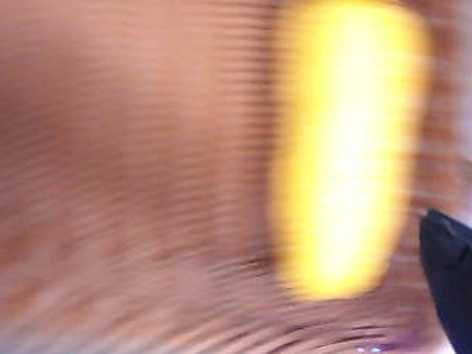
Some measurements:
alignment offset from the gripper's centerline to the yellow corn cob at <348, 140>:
2.7 in to the right, 2.0 in down.
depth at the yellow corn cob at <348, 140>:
12.0 in.
